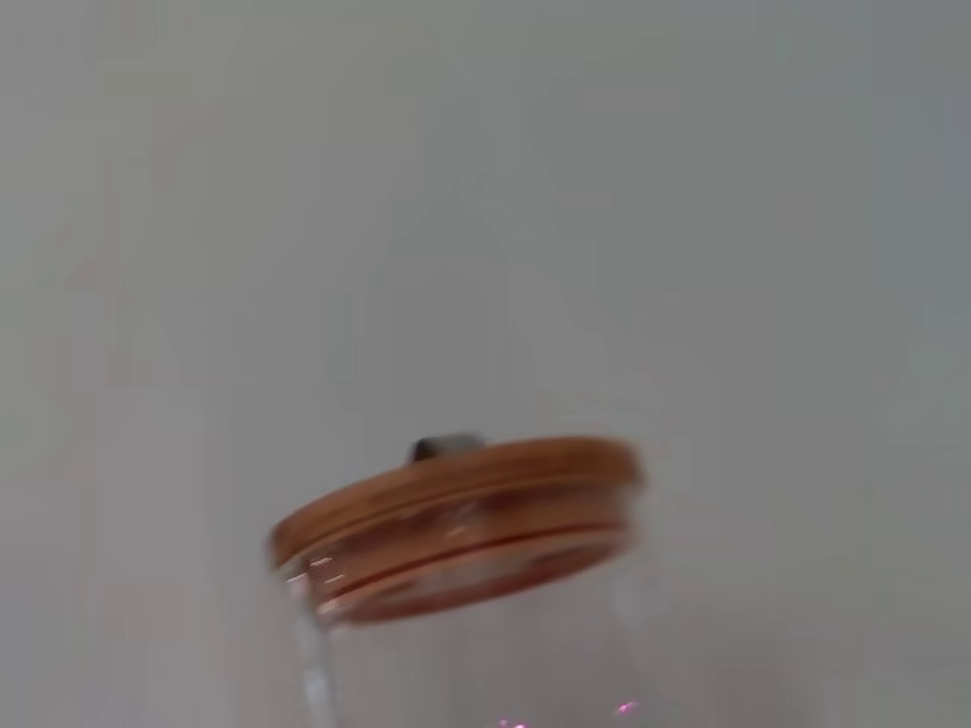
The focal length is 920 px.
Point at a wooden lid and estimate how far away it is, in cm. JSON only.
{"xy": [521, 466], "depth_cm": 30.4}
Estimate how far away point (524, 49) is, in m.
0.514
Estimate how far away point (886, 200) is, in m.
0.433
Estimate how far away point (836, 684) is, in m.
0.403
